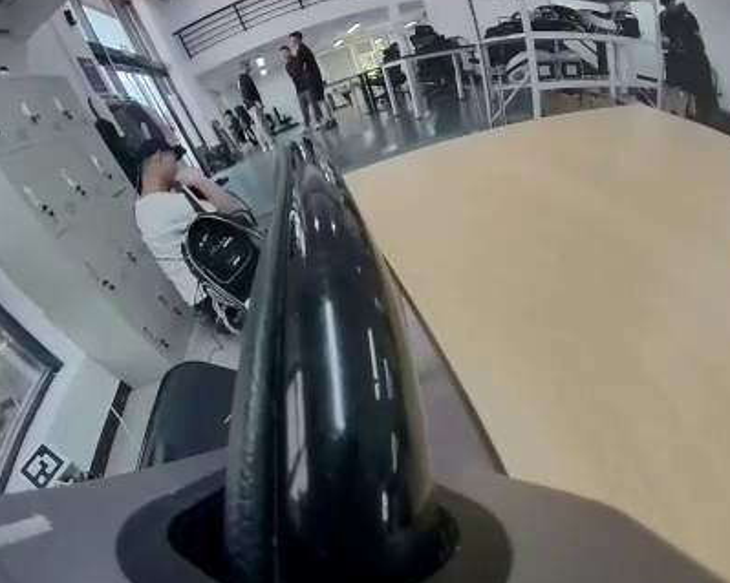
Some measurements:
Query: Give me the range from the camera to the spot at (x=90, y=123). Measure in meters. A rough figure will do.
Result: 1.04
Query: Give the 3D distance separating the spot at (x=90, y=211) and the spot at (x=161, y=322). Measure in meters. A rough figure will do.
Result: 0.72
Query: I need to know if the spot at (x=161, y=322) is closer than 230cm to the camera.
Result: yes
